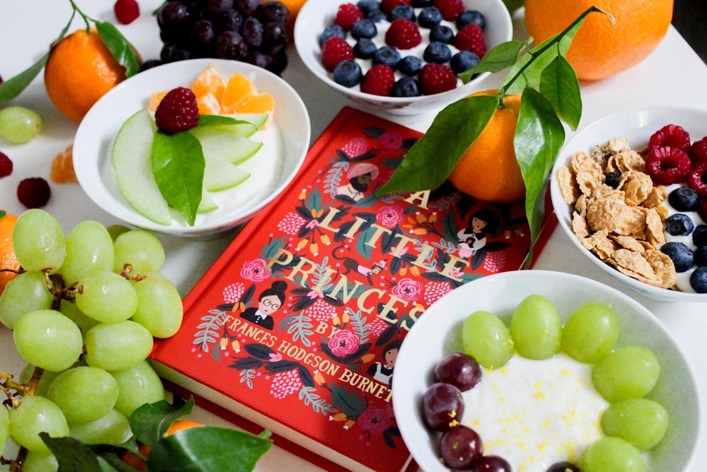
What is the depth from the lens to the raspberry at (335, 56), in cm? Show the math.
Edges: (322, 64), (351, 46)
Real size across the view ≈ 2.1 cm
Apparent size = √((351 - 322)² + (64 - 46)²) = 34 px
Focal length ≈ 1140 px
Distance from the camera = focal length · real size / apparent size = 1140 · 2.1 / 34 = 70.4 cm
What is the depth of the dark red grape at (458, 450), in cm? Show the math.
Edges: (461, 425), (461, 470)
Real size across the view ≈ 2.1 cm
Apparent size = 470 - 425 = 45 px
Distance from the camera = focal length · real size / apparent size = 1140 · 2.1 / 45 = 53.2 cm
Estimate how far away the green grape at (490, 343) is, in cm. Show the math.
Edges: (487, 311), (487, 369)
Real size across the view ≈ 2.9 cm
Apparent size = 369 - 311 = 58 px
Distance from the camera = focal length · real size / apparent size = 1140 · 2.9 / 58 = 57.0 cm
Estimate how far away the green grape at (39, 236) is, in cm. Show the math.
Edges: (38, 209), (38, 271)
Real size across the view ≈ 3.1 cm
Apparent size = 271 - 209 = 62 px
Distance from the camera = focal length · real size / apparent size = 1140 · 3.1 / 62 = 57.0 cm
